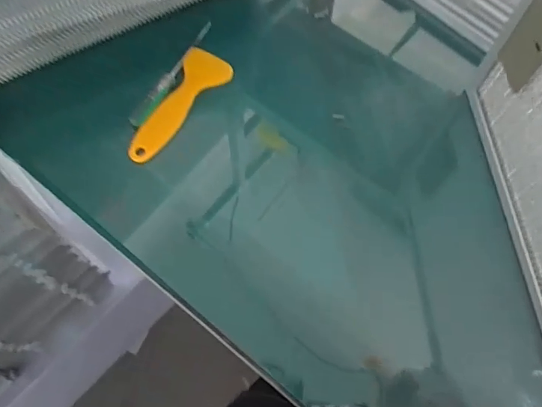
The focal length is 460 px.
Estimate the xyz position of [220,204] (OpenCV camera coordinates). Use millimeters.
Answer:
(-163, 4, 1487)

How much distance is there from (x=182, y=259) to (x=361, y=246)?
604 mm

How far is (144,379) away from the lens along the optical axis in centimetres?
125.4

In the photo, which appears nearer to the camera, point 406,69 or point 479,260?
point 479,260

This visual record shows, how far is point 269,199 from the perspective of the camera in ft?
5.117

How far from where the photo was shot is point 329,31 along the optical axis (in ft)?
4.023

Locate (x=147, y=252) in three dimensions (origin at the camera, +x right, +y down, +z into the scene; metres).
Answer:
(-0.345, 0.137, 1.291)

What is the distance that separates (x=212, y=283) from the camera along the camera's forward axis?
5.004 feet

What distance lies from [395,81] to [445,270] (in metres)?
0.864

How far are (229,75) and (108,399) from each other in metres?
1.069

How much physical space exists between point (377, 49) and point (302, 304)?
2.950 feet

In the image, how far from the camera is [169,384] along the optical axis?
1.296m

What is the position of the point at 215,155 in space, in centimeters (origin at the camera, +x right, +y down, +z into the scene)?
(-16.9, -14.8, 141.6)

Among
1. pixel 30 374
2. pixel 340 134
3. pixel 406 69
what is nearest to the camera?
pixel 30 374

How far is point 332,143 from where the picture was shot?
56.85 inches

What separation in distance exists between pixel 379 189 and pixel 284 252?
392 mm

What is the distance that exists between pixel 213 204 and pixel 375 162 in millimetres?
528

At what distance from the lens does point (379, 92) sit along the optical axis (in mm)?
1329

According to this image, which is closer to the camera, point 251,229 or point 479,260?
point 479,260

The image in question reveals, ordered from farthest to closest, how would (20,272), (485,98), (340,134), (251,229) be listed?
(251,229)
(340,134)
(20,272)
(485,98)

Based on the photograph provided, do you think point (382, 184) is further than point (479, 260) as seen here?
Yes

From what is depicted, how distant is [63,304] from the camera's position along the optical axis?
723mm

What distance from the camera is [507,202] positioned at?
0.382 metres
